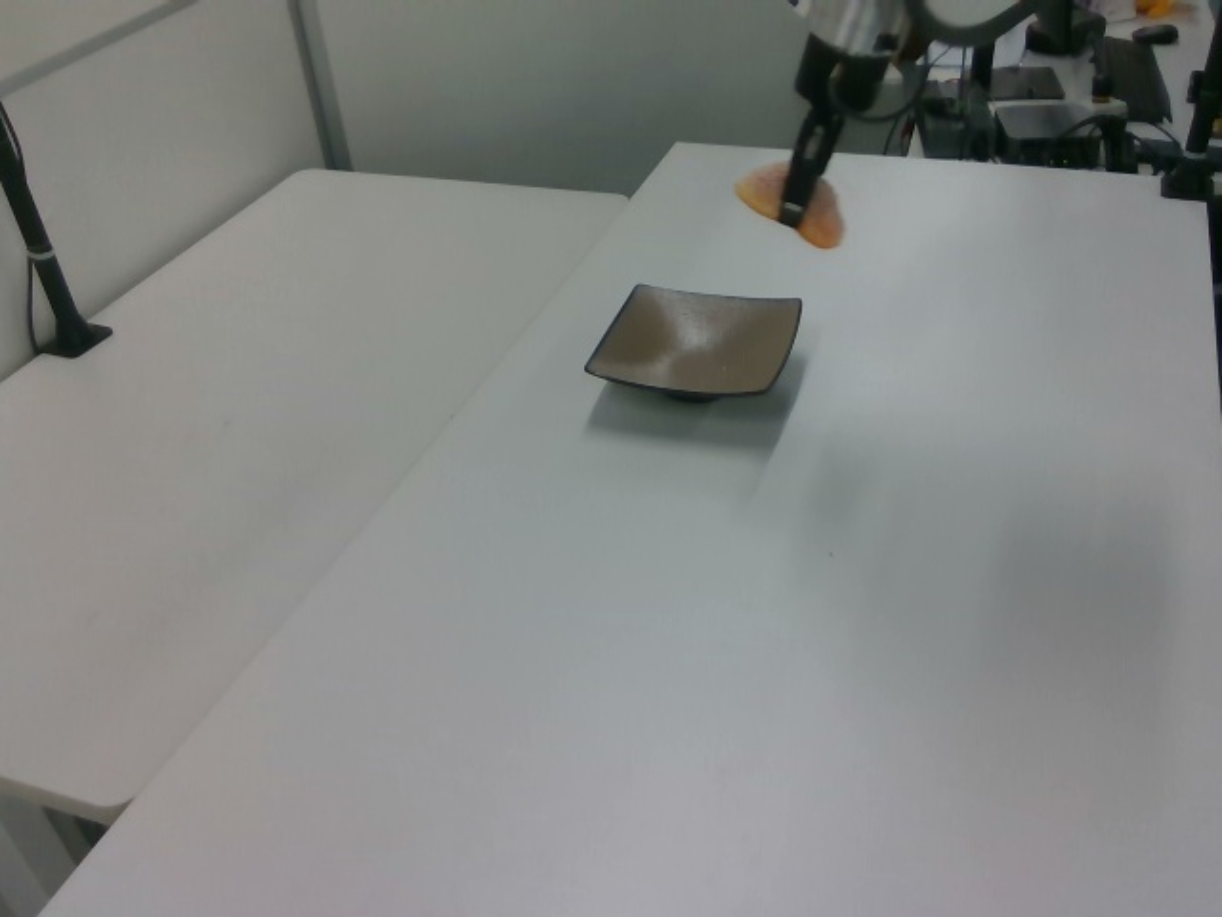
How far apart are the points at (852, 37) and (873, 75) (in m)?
0.046
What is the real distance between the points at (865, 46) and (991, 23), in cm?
14.6
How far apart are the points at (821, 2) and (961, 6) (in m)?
0.166
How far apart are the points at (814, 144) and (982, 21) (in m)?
0.207
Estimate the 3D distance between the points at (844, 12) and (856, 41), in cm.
2.5
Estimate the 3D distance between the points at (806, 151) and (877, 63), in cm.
9.4
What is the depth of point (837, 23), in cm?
97.7
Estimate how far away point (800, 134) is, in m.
1.063
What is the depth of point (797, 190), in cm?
107.3
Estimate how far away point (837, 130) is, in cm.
105.3
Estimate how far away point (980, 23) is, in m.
0.853
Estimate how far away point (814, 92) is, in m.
1.023
